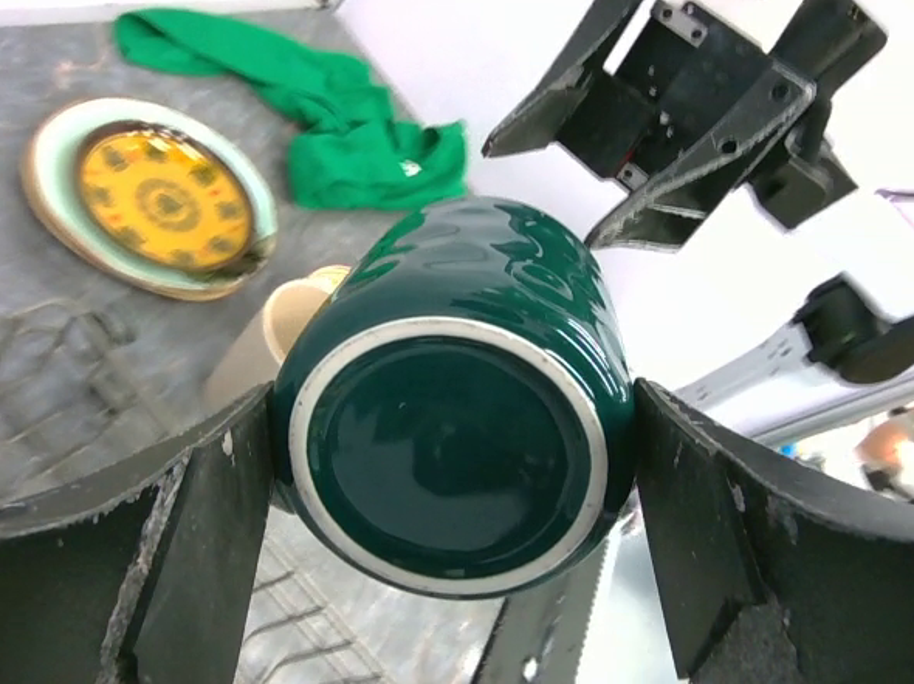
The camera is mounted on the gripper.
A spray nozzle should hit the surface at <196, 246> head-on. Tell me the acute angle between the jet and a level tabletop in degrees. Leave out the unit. 84
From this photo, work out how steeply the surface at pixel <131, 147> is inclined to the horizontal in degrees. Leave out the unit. 15
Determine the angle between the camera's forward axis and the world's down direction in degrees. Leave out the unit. 54
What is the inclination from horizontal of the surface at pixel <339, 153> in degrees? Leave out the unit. 11
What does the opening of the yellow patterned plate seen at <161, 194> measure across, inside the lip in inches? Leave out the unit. 5.2
